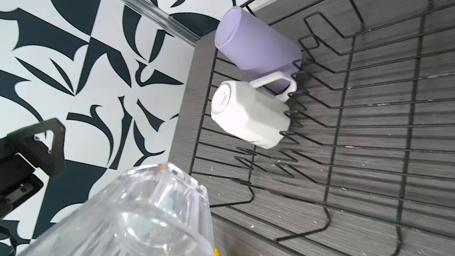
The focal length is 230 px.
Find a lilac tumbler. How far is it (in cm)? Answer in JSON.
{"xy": [256, 48], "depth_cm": 32.5}
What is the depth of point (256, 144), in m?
0.365
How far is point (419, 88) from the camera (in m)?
0.268
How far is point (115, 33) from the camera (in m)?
0.647
